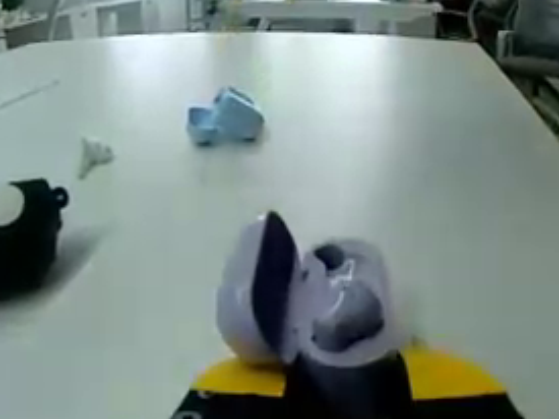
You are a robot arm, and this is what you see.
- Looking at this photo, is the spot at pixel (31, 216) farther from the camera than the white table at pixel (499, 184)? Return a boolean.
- False
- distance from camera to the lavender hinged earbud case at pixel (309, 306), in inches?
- Somewhere near 4.0 in.
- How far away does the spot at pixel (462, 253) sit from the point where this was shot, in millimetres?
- Close to 172 mm.
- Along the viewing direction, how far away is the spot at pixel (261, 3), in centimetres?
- I'd say 210.7 cm.
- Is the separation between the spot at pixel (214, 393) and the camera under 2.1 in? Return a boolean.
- False
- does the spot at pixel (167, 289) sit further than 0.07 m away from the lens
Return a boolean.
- True
